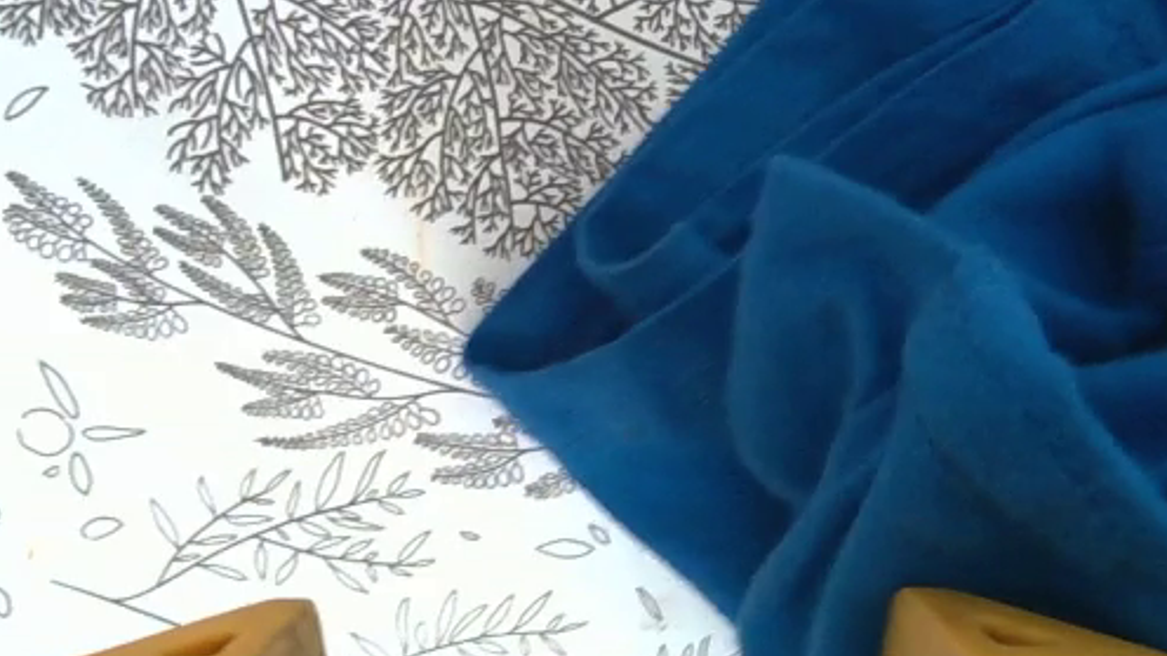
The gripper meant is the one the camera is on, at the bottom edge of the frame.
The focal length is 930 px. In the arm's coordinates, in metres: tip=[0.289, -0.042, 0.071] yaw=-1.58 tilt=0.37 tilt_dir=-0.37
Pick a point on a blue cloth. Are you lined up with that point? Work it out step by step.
Blue cloth: pixel (1019, 203)
Where the gripper would land: (555, 473)
Gap right in the picture ≈ 0.059 m
Gap up in the picture ≈ 0.043 m
Picture right, in the arm's axes = (cos(yaw), sin(yaw)) = (cos(-1.58), sin(-1.58)) = (-0.009, -1.000)
Picture up, in the arm's axes = (-sin(yaw), cos(yaw)) = (1.000, -0.009)
Move = gap right × picture right + gap up × picture up = 0.059 × (-0.009, -1.000) + 0.043 × (1.000, -0.009) = (0.042, -0.059) m
New position = tip + move = (0.289, -0.042) + (0.042, -0.059) = (0.331, -0.101) m
Length of the move = √(0.042² + (-0.059)²) = 0.072 m
Lined up (within 0.02 m)? 0.072 ≥ 0.02, so no
